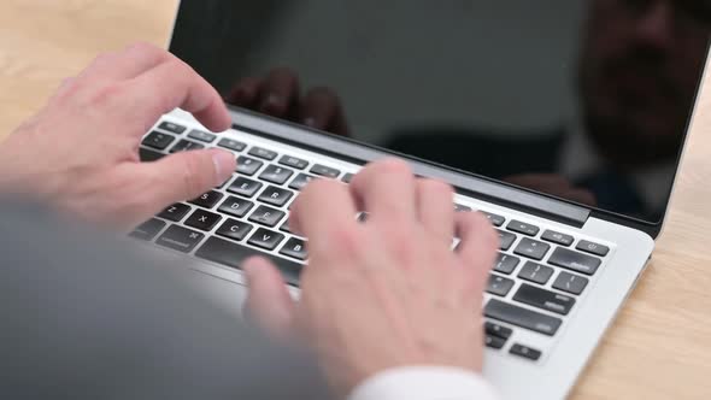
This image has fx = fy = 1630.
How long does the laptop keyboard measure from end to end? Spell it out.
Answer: twenty-six centimetres
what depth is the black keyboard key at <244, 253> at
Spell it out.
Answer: ninety-one centimetres
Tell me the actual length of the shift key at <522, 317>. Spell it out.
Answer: four centimetres
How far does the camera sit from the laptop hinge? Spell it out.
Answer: ninety-eight centimetres
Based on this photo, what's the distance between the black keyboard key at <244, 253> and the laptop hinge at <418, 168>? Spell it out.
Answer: thirteen centimetres
